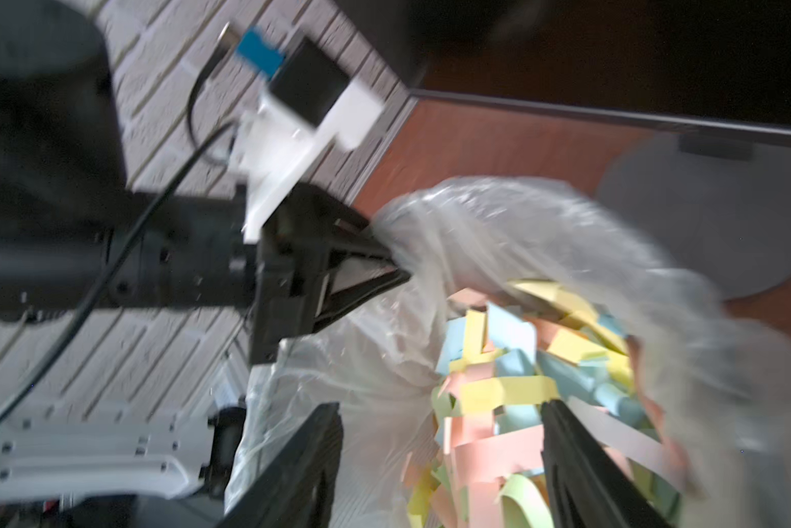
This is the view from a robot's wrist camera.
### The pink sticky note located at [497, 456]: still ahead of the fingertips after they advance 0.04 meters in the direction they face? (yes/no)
Yes

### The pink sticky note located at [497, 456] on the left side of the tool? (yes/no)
No

